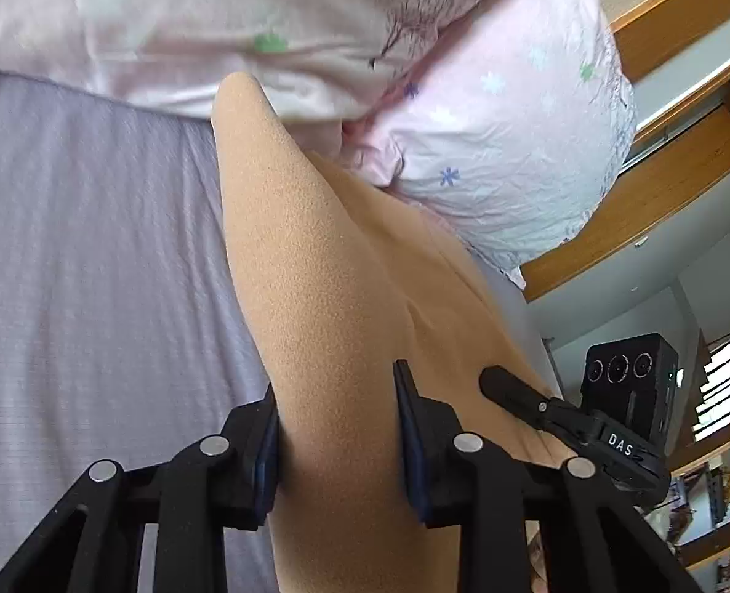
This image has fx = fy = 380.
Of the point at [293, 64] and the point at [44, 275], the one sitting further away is the point at [293, 64].
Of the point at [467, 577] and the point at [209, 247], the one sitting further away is the point at [209, 247].
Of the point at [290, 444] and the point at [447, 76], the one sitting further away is the point at [447, 76].
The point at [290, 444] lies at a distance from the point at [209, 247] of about 0.13 metres.
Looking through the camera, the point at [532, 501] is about 0.07 metres away.
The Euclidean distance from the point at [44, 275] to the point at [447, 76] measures 0.35 metres.
